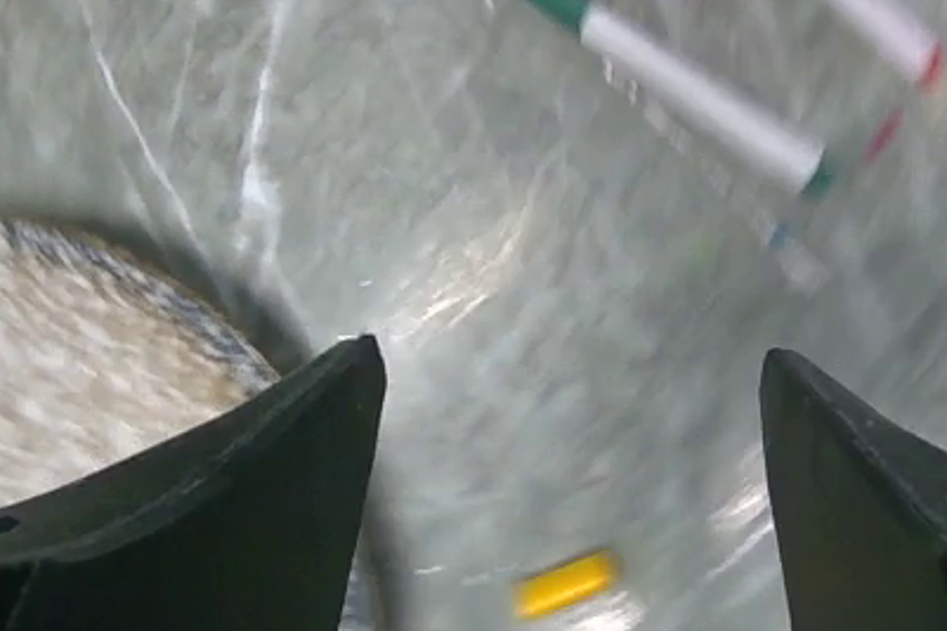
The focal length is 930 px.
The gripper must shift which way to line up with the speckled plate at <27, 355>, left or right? Left.
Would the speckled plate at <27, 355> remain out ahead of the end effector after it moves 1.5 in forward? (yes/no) Yes.
